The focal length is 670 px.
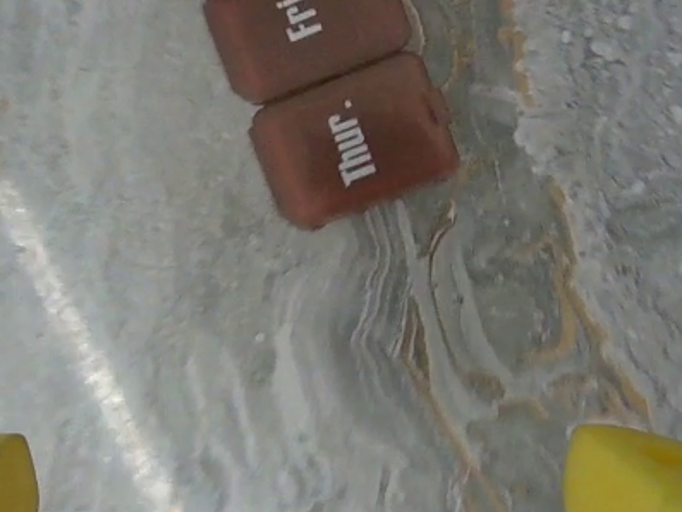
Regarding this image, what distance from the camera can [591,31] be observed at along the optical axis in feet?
0.51

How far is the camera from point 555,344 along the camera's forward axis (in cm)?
16.7

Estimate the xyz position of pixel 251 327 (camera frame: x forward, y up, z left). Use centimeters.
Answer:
(17.0, -1.8, 2.3)

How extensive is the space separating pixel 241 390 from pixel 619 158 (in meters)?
0.11

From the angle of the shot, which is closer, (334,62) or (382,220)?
(334,62)

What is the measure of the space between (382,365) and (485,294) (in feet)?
0.10

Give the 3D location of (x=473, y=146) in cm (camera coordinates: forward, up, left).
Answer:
(16.1, 2.6, -3.1)

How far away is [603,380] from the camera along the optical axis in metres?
0.17

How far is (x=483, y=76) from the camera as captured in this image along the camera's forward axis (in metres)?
0.16

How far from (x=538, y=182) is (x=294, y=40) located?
0.221 feet

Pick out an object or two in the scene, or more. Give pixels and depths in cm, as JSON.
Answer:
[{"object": "pill box", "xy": [308, 26], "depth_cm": 13.7}]

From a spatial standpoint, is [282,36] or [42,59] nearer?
[282,36]

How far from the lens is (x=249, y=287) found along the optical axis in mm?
168

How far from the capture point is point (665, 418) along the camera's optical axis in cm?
16.8

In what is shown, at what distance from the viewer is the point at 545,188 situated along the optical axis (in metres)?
0.16

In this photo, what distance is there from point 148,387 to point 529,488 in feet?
0.32

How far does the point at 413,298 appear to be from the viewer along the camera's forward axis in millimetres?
167
